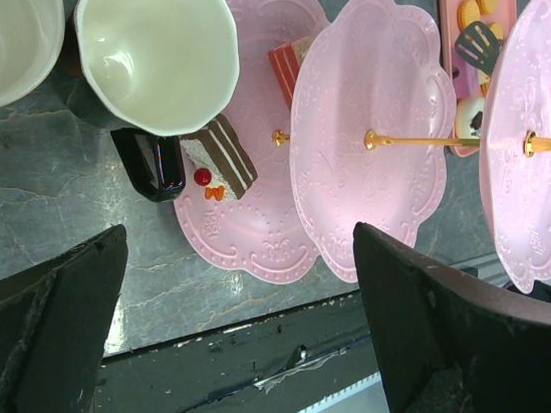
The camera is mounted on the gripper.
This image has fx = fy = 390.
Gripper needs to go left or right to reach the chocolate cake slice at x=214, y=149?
Left
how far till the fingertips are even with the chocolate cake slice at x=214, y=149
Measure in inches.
Roughly 5.2 in
